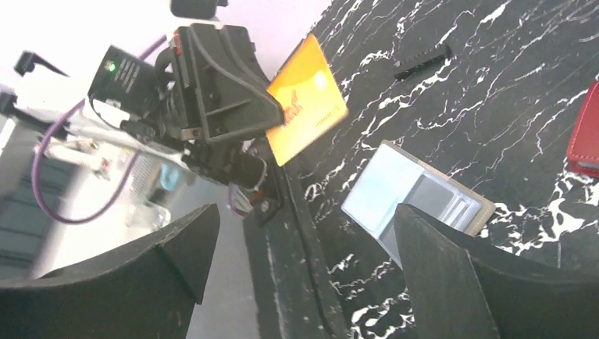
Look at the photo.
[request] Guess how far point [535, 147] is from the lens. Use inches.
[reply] 11.5 in
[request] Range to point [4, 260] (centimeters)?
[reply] 201.7 cm
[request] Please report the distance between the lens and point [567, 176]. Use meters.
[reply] 0.265 m
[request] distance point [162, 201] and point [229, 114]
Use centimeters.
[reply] 91.3 cm
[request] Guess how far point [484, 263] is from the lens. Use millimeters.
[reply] 75 mm
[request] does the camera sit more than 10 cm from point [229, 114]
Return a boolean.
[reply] true
